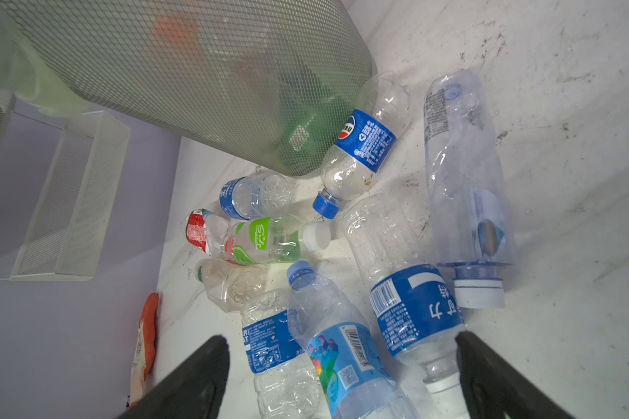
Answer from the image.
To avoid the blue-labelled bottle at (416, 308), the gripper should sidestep left.
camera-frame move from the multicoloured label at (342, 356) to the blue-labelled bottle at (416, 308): 52mm to the right, 39mm up and 12mm back
